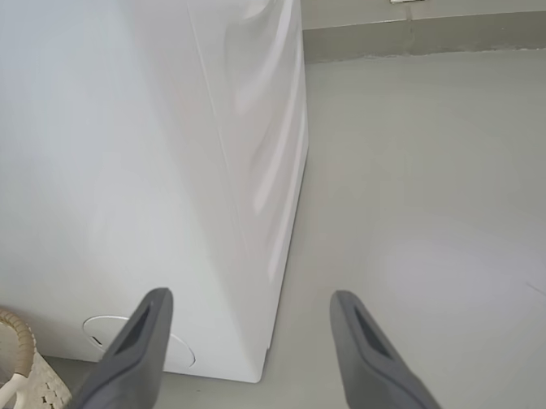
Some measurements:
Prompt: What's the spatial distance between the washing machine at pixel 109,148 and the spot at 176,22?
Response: about 6.6 cm

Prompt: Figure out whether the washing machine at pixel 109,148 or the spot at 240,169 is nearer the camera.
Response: the washing machine at pixel 109,148

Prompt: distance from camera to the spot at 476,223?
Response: about 51.8 cm

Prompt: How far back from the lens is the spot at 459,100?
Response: about 73.6 cm

